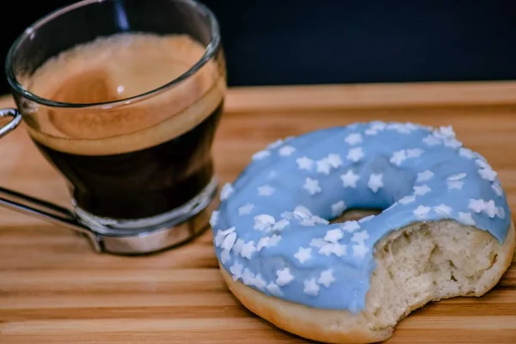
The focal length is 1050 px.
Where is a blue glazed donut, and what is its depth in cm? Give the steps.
Location: (334, 183)
Opposite edges: (216, 248), (487, 162)
Span in the image = √((487 − 216)² + (248 − 162)²) = 284 px
True span ≈ 8.4 cm
Distance from the camera = focal length × true span / span in the image = 1050 × 8.4 / 284 = 31.1 cm
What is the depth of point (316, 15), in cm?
40.3
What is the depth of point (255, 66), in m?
0.422
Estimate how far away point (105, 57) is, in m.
0.353
